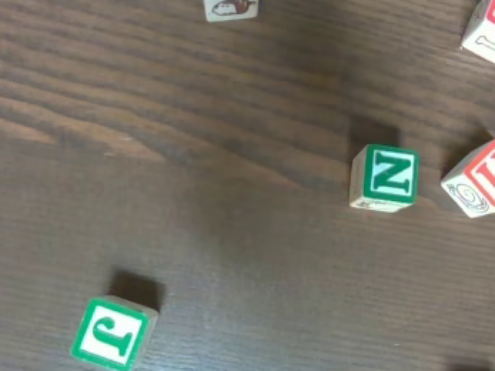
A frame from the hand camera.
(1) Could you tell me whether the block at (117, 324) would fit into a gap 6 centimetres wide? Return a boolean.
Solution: True
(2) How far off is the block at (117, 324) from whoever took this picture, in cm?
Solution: 22.3 centimetres
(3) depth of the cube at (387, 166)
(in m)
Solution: 0.244 metres
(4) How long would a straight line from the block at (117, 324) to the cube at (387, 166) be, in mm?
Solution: 157 millimetres
